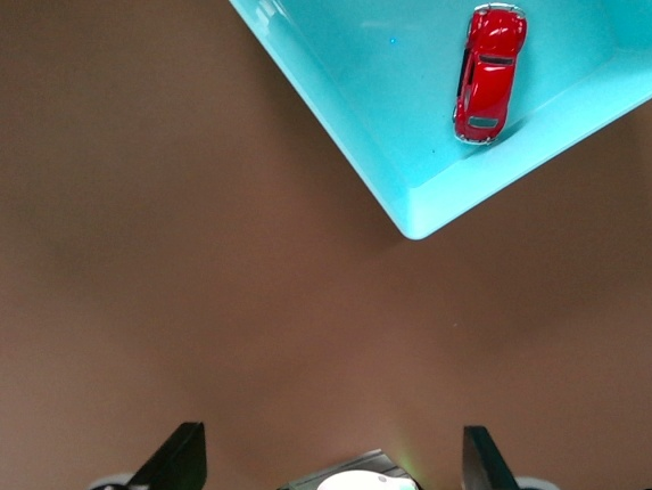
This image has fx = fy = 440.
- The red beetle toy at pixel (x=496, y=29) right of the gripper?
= Yes
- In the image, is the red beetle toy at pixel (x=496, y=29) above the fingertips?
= Yes
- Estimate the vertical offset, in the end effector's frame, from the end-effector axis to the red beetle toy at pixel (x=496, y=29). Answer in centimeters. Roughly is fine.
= 24 up
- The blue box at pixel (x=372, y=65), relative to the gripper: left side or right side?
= right
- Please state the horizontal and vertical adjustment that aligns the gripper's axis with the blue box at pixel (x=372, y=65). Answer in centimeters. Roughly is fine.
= 2 right / 22 up
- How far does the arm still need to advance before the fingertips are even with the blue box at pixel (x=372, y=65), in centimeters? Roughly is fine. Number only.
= 26
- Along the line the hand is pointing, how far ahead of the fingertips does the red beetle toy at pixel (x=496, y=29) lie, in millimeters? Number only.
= 222
